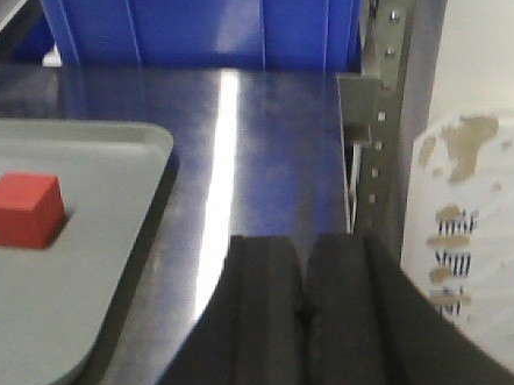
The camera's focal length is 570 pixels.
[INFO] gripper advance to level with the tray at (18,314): 167 mm
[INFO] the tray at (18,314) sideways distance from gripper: Left 160 mm
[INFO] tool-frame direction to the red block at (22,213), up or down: Down
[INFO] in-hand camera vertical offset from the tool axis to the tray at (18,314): Down 151 mm
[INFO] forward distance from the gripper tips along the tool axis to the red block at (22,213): 211 mm
